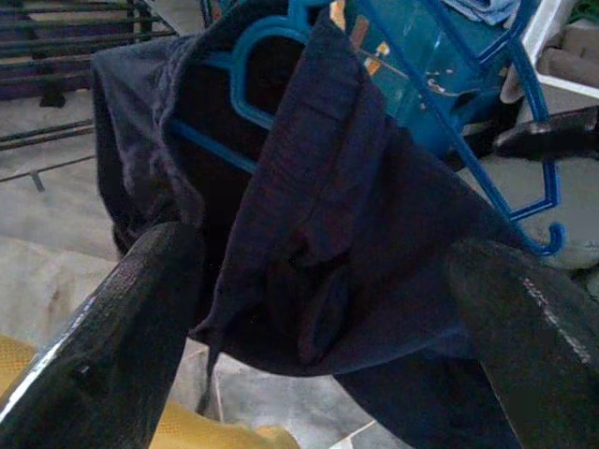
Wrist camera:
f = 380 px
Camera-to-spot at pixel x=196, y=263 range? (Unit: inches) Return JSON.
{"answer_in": 3.6}
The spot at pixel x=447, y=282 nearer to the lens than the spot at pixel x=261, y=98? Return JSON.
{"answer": true}
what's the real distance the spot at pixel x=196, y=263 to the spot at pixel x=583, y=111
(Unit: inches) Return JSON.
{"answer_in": 10.5}
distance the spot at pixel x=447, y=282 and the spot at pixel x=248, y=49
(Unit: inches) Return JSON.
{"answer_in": 6.4}
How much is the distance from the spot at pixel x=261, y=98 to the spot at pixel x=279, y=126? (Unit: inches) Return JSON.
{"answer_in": 1.4}
